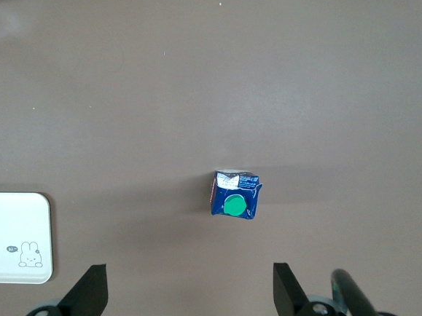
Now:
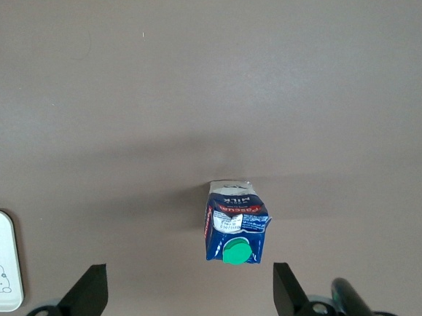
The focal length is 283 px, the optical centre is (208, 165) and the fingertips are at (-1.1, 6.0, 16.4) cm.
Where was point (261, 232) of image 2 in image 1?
[253, 189]
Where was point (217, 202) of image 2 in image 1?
[220, 172]
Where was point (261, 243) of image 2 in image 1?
[254, 202]
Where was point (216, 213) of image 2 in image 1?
[219, 175]
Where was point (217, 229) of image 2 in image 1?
[220, 186]
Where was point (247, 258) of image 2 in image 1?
[243, 211]
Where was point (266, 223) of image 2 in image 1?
[257, 184]
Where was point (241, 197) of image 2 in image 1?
[239, 173]
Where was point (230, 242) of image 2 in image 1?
[229, 197]
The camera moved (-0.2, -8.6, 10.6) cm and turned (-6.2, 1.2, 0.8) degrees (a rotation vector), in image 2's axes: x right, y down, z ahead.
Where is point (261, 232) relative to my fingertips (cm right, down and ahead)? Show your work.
In image 1: (253, 189)
Lens distortion: small
Corrected for the turn = (253, 189) rotated by (6.2, -1.2, -0.8) degrees = (247, 158)
Shift in y = 158 − 232 = -74 px
Pixels from centre = 158 − 165 = -7 px
Depth = (focal length × move down − pixels from centre × move ahead) ÷ shift = (283 × (-8.6) − (-7) × 10.6) ÷ (-74) = (-2433.8 − (-74.2)) ÷ (-74) = -2359.6 ÷ (-74) = 31.9 cm
Right of the camera = (x − centre x) × depth ÷ focal length = (261 − 208) × 31.9 ÷ 283 = 6.0 cm
Down from the camera = (y − centre y) × depth ÷ focal length = (232 − 165) × 31.9 ÷ 283 = 7.6 cm
From the fingertips = (right, down, depth) − fingertips = (6.0, 7.6, 31.9) − (-1.1, 6.0, 16.4) = (7.1, 1.6, 15.5) cm
Is that point where the fingertips would close? no
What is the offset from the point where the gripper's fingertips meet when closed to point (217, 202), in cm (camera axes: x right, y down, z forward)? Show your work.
In image 1: (220, 172)
Lens distortion: small
Corrected for the turn = (220, 172) rotated by (6.2, -1.2, -0.8) degrees = (214, 141)
Shift in y = 141 − 202 = -61 px
Pixels from centre = 141 − 165 = -24 px
Depth = (focal length × move down − pixels from centre × move ahead) ÷ shift = (283 × (-8.6) − (-24) × 10.6) ÷ (-61) = (-2433.8 − (-254.4)) ÷ (-61) = -2179.4 ÷ (-61) = 35.7 cm
Right of the camera = (x − centre x) × depth ÷ focal length = (217 − 208) × 35.7 ÷ 283 = 1.1 cm
Down from the camera = (y − centre y) × depth ÷ focal length = (202 − 165) × 35.7 ÷ 283 = 4.7 cm
From the fingertips = (right, down, depth) − fingertips = (1.1, 4.7, 35.7) − (-1.1, 6.0, 16.4) = (2.2, -1.3, 19.3) cm
Is that point where the fingertips would close? no
